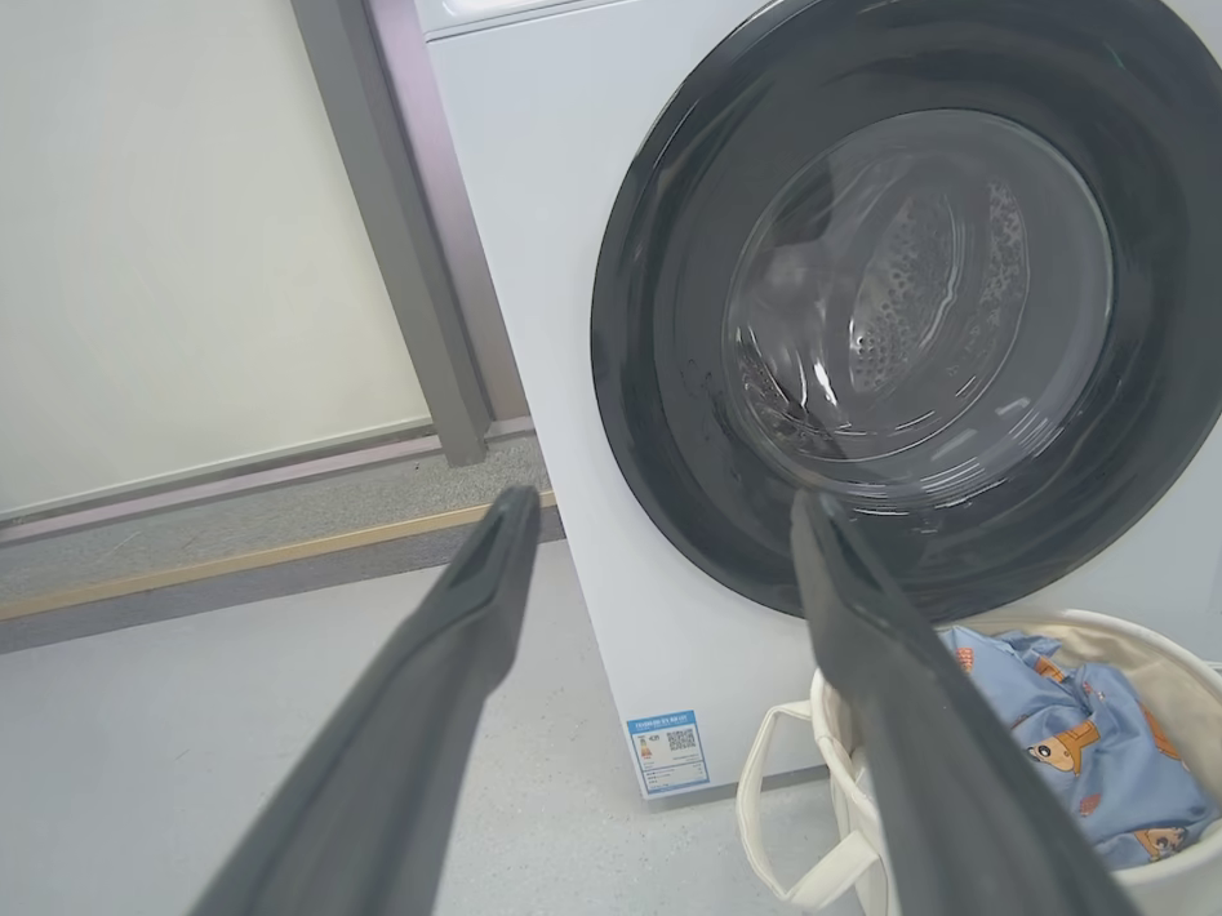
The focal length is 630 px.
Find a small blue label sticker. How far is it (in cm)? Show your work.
Position in the image: (665, 737)
Opposite edges: (635, 759), (700, 745)
Apparent size = √((700 - 635)² + (759 - 745)²) = 66 px
Real size ≈ 6.4 cm
Depth = focal length · real size / apparent size = 630 · 6.4 / 66 = 61.1 cm
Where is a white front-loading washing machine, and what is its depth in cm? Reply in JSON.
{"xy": [876, 214], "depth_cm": 46.1}
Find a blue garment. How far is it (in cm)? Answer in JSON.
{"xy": [1094, 739], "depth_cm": 42.6}
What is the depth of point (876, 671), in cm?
7.6
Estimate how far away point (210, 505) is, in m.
1.306
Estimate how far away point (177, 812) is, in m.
0.756
